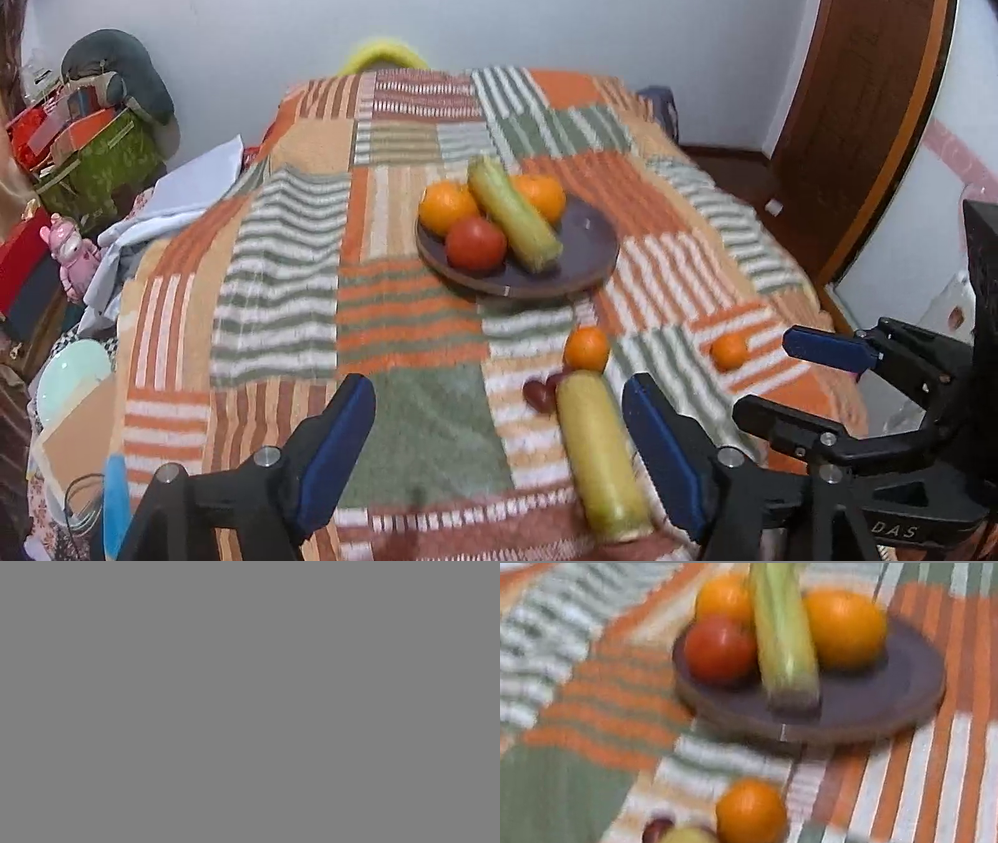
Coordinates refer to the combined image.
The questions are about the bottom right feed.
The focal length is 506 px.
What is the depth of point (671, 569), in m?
0.47
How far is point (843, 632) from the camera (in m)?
0.31
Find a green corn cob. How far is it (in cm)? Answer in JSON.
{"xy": [783, 629], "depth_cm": 28.8}
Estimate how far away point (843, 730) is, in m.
0.28
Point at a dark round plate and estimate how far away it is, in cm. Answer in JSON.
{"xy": [896, 695], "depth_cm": 31.7}
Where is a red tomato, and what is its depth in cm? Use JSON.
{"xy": [720, 649], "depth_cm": 29.6}
